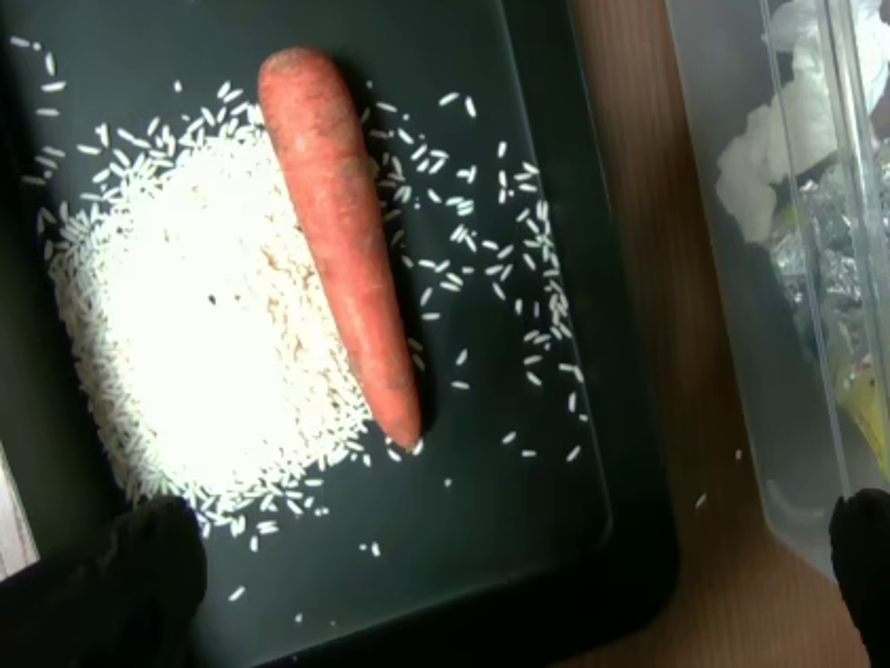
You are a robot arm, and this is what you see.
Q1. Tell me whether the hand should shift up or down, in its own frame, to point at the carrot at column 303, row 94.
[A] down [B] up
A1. [B] up

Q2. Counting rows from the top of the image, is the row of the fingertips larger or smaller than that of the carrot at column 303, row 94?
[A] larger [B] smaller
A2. [A] larger

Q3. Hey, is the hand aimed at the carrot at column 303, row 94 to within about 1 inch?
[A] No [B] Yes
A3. [A] No

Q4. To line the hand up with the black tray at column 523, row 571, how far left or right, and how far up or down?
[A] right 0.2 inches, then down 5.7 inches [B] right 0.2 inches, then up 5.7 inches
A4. [A] right 0.2 inches, then down 5.7 inches

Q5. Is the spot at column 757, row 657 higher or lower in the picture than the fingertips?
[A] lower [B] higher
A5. [A] lower

